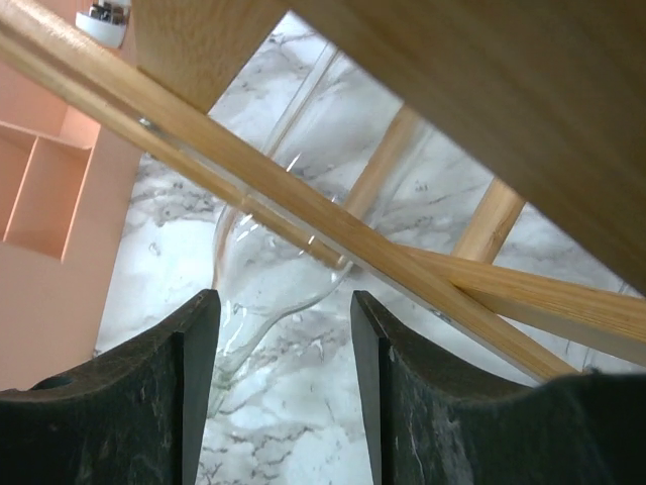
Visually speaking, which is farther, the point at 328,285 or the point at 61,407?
the point at 328,285

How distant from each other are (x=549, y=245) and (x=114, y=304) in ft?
0.881

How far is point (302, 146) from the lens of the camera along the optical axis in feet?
0.931

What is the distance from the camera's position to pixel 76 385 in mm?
69

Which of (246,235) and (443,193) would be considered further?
(246,235)

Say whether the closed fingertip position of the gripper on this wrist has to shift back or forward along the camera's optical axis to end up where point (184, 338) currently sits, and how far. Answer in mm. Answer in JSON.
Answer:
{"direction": "back", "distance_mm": 49}

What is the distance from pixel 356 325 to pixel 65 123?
30.6 cm

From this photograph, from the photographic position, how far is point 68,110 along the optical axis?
0.328 meters

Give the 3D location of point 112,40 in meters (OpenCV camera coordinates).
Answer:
(-0.145, -0.139, 0.293)

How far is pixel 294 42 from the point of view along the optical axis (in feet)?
1.030

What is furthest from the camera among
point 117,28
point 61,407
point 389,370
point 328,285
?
point 117,28

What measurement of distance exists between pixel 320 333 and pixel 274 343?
0.093 ft

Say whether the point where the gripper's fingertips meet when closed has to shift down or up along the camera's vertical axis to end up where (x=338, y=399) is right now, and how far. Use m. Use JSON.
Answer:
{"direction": "down", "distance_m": 0.062}

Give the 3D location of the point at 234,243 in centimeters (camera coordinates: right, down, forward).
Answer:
(-5.7, 0.0, 27.9)

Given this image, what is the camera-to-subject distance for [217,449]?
24.0 cm

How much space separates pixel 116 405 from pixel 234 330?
199 mm

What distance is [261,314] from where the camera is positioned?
0.844 feet

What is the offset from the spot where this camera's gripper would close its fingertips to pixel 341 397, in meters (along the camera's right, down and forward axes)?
(0.022, 0.061, 0.080)

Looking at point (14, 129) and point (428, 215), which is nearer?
point (428, 215)

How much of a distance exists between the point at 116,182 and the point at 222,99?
97 millimetres

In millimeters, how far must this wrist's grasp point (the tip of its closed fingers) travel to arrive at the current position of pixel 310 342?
100

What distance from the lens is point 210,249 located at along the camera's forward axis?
282 millimetres

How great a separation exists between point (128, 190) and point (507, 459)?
0.322 meters

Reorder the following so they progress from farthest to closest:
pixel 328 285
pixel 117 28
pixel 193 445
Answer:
1. pixel 117 28
2. pixel 328 285
3. pixel 193 445

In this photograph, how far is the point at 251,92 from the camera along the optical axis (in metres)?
0.312

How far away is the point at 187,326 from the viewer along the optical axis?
0.346ft

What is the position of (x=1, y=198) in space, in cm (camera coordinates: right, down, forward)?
(-21.2, -2.9, 27.6)
